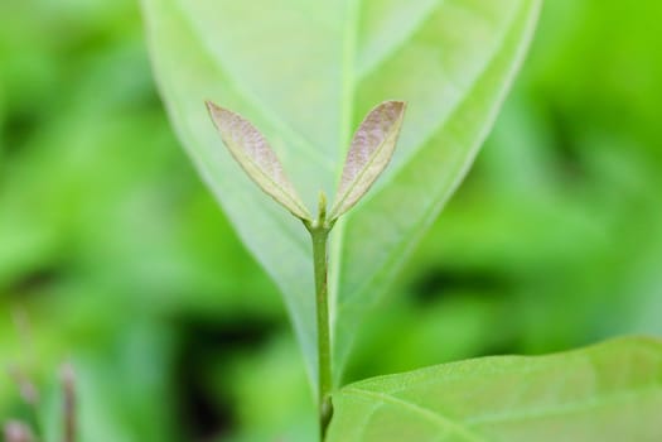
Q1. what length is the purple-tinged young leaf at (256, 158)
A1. 2 cm.

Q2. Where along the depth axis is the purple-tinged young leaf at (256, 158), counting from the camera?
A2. 21 cm.

